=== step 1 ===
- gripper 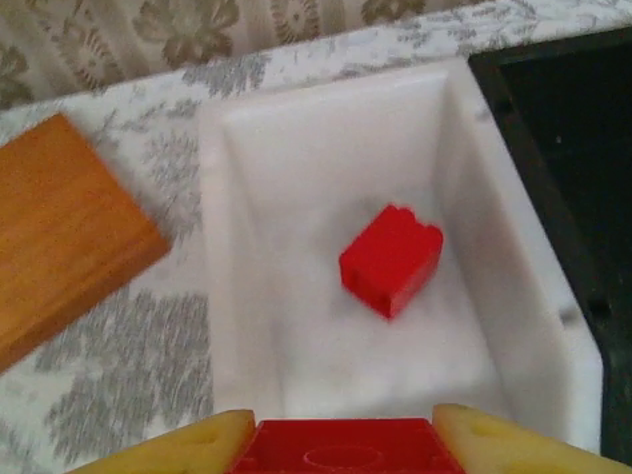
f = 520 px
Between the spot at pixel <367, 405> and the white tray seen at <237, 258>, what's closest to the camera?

white tray seen at <237, 258>

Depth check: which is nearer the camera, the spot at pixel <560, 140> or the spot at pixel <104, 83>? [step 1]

spot at pixel <560, 140>

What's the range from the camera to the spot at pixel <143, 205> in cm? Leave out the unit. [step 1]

30.2

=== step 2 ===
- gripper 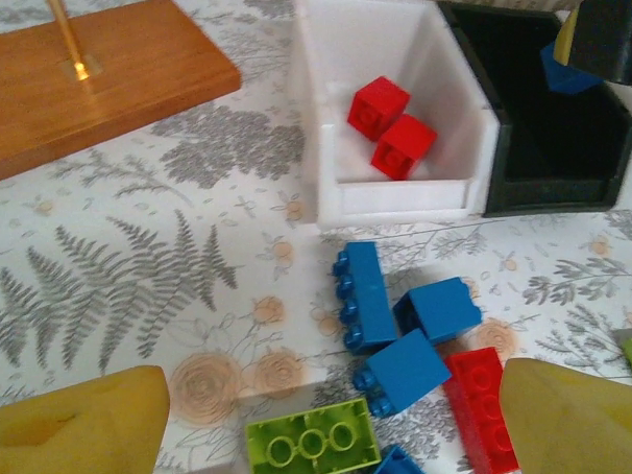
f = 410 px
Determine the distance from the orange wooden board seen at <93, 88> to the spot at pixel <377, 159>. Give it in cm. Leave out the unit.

22.1

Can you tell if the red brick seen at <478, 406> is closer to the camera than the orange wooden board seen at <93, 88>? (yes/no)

Yes.

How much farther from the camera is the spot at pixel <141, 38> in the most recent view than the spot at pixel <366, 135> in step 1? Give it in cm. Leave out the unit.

9.2

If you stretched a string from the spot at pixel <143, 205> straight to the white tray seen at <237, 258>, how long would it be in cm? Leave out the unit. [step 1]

12.7

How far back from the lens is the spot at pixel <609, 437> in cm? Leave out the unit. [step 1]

17.1

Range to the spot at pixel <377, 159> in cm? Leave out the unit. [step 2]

32.4

